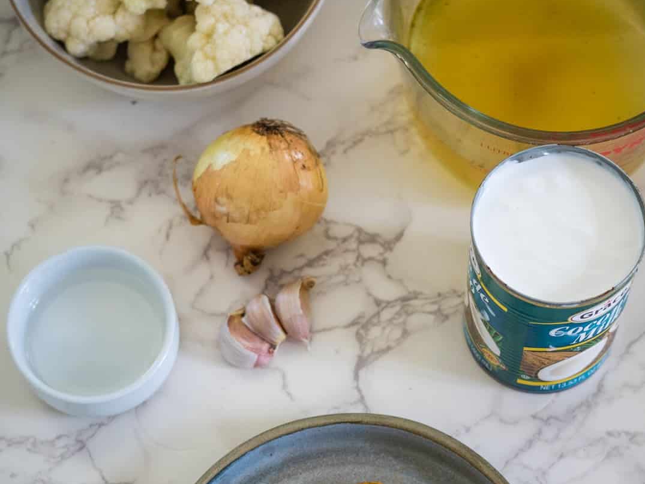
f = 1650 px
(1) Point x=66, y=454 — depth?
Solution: 829mm
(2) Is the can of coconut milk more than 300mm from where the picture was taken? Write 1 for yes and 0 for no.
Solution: 1
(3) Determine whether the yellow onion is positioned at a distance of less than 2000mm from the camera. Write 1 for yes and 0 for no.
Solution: 1
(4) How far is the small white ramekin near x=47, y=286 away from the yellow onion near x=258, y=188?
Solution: 119mm
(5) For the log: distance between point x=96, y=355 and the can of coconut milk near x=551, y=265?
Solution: 240mm
